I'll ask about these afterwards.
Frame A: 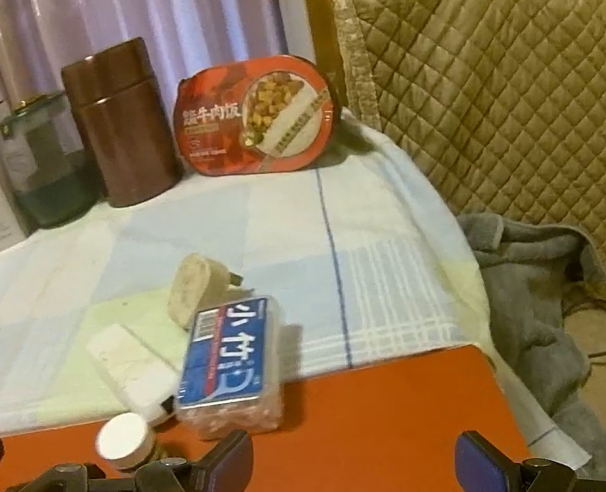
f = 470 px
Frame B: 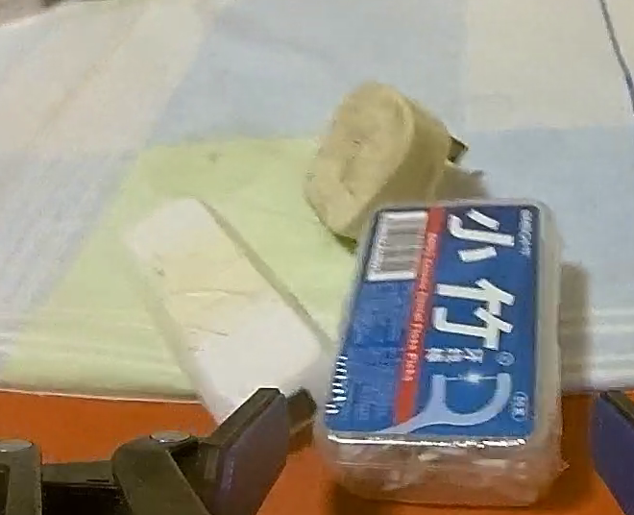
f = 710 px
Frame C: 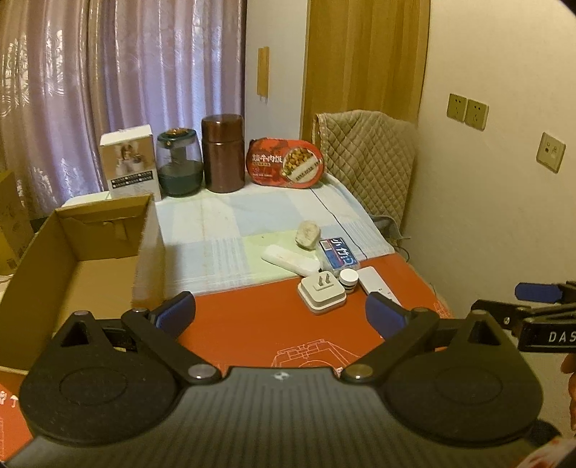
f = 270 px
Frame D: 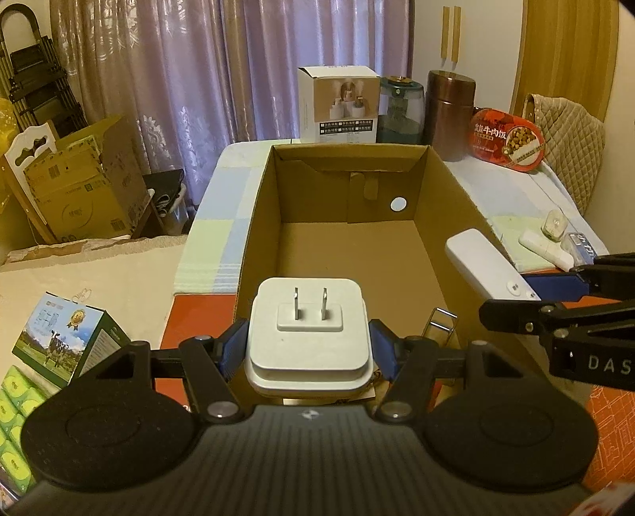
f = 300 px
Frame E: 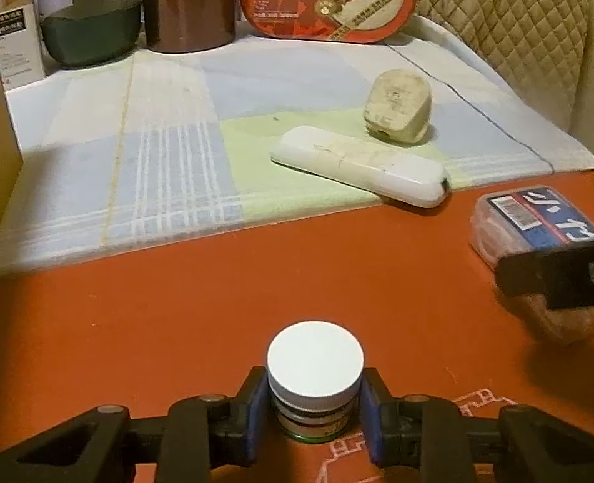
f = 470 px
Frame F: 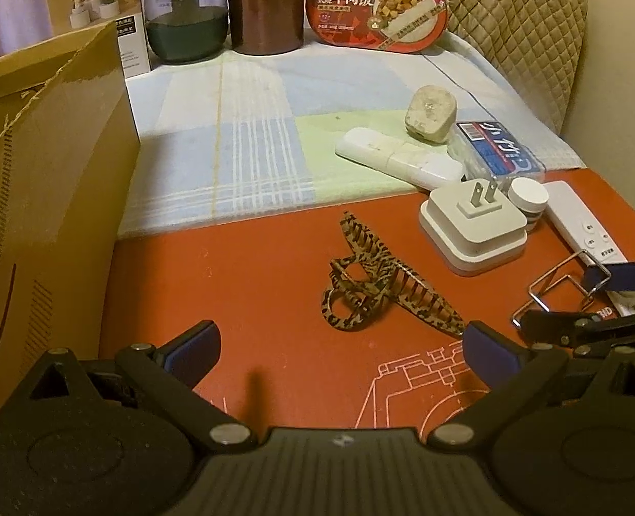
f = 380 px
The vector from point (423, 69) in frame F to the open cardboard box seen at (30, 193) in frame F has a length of 0.476m.
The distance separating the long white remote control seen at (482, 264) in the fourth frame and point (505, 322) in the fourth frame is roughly 0.044m.
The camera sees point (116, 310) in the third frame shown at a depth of 0.357m.
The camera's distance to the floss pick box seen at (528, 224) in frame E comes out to 0.202m.
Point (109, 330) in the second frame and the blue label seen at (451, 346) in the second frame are 0.129m apart.
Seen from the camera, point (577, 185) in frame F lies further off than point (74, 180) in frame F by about 0.119m.
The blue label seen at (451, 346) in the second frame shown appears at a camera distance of 0.168m.
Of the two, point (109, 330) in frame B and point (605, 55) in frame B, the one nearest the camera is point (109, 330) in frame B.
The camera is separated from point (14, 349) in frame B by 0.246m.
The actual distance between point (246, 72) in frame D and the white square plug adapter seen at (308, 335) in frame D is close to 1.381m.
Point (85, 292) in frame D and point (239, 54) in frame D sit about 1.129m from each other.
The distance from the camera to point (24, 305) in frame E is 0.199m.
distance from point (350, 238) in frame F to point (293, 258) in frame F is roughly 0.039m
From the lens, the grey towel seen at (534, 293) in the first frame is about 0.631m away.
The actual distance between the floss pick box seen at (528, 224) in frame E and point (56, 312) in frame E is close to 0.226m.
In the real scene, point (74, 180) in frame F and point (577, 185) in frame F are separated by 0.403m, point to point.
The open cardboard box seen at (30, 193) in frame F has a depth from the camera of 0.132m.
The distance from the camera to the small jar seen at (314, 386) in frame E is 0.129m.
